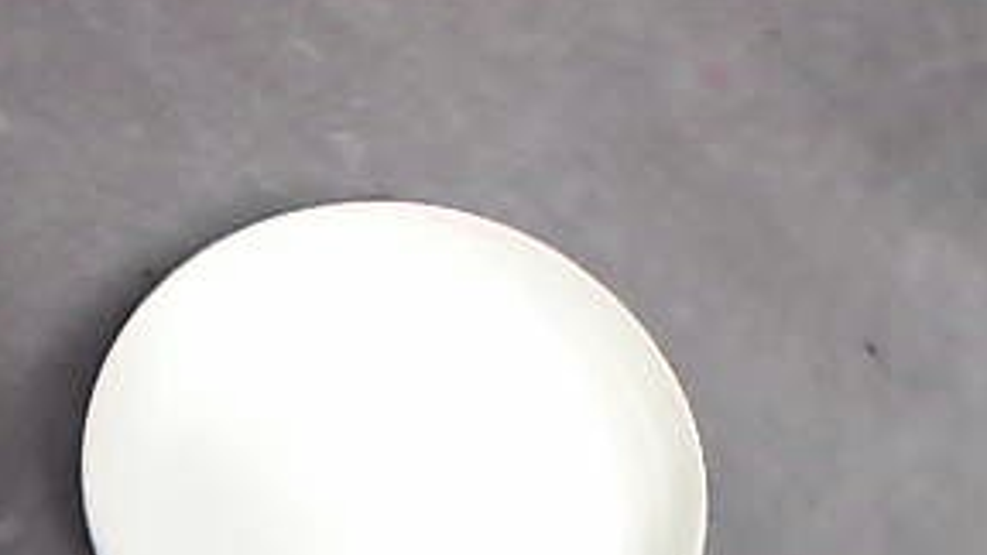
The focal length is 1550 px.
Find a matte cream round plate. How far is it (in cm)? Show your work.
Pixel: (399, 484)
Edges: (83, 486), (704, 486)
Span in pixels = 704 - 83 = 621 px
Physical span ~ 20.4 cm
Depth = focal length * physical span / span in pixels = 1550 * 20.4 / 621 = 50.9 cm
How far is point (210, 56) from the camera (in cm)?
58.4
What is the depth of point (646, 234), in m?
0.611
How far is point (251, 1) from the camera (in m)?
0.599
